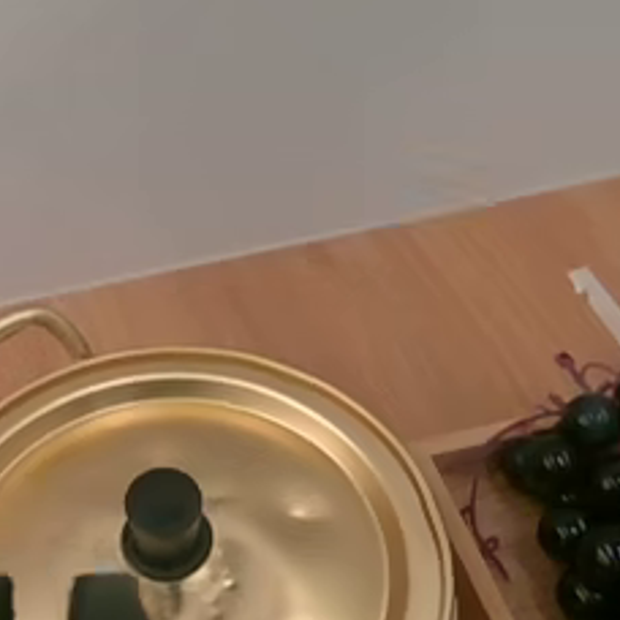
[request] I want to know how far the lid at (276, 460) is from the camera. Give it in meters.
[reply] approx. 0.352 meters
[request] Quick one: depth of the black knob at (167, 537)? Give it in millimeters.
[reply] approx. 303 millimeters
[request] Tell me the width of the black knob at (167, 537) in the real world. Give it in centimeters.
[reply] approx. 2.5 centimeters
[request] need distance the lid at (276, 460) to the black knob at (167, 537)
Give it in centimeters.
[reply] approx. 6.4 centimeters
